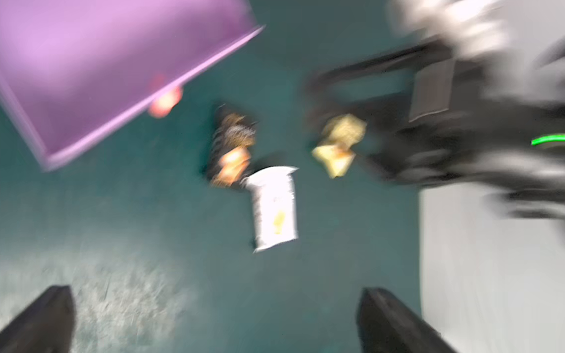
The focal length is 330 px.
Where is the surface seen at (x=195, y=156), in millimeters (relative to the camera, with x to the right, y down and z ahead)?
(-85, -18, 313)

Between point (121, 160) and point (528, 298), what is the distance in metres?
0.595

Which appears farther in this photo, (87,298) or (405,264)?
(405,264)

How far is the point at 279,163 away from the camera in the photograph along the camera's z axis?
387mm

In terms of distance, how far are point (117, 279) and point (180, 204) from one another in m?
0.080

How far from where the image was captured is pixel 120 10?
0.815 feet

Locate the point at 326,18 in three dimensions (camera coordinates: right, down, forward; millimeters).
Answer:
(53, -185, 409)

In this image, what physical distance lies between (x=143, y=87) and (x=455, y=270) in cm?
58.5

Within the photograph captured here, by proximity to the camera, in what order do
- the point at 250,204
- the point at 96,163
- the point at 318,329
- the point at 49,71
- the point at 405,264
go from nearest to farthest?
the point at 49,71 → the point at 96,163 → the point at 250,204 → the point at 318,329 → the point at 405,264

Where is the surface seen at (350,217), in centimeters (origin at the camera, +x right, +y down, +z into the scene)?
(8.6, 4.8, 48.4)

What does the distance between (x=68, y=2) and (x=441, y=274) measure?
67.1 cm

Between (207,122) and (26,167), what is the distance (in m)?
0.159

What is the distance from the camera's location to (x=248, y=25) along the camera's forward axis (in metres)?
0.336

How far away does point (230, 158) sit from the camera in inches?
12.73

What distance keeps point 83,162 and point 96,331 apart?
0.134 m

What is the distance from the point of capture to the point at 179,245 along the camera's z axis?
315mm

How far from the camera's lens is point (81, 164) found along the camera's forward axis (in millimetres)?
245

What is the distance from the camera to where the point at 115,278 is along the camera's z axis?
0.914 feet

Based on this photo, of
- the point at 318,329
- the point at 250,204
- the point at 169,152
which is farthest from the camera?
the point at 318,329

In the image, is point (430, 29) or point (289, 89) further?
point (289, 89)

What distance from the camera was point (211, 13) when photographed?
306 mm

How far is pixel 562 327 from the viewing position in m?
0.559

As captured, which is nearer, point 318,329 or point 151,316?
point 151,316
